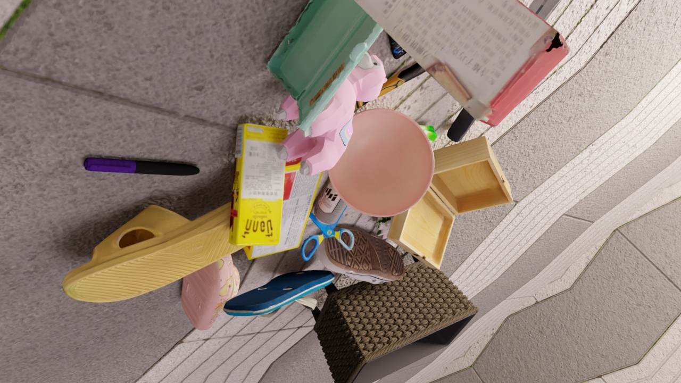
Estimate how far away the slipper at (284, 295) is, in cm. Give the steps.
Opposite edges: (230, 315), (325, 270)
Actual size across the line of sight ~ 17.8 cm
Size in the image = sqrt((325 - 230)**2 + (315 - 270)**2) = 105 px
Focal length ~ 490 px
Distance from the camera = focal length * actual size / size in the image = 490 * 17.8 / 105 = 83.1 cm
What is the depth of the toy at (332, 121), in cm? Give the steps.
Opposite edges: (373, 54), (301, 173)
Actual size across the line of sight ~ 17.0 cm
Size in the image = sqrt((373 - 301)**2 + (173 - 54)**2) = 139 px
Distance from the camera = focal length * actual size / size in the image = 490 * 17.0 / 139 = 59.9 cm
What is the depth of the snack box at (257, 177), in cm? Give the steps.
Opposite edges: (263, 125), (253, 245)
Actual size across the line of sight ~ 15.0 cm
Size in the image = sqrt((263 - 253)**2 + (245 - 125)**2) = 120 px
Distance from the camera = focal length * actual size / size in the image = 490 * 15.0 / 120 = 61.2 cm
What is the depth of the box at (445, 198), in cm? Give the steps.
Opposite edges: (389, 239), (490, 146)
Actual size across the line of sight ~ 26.4 cm
Size in the image = sqrt((490 - 389)**2 + (239 - 146)**2) = 137 px
Distance from the camera = focal length * actual size / size in the image = 490 * 26.4 / 137 = 94.4 cm
